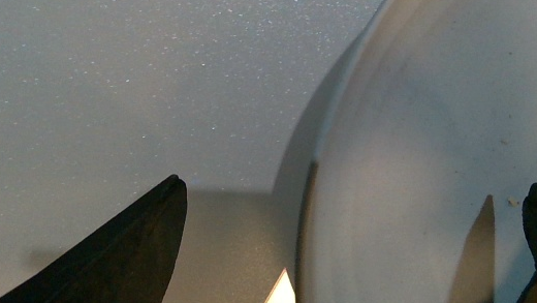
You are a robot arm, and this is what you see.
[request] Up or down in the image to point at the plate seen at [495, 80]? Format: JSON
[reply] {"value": "up"}
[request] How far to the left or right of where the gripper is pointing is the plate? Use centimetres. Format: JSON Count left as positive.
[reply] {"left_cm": -4.1}
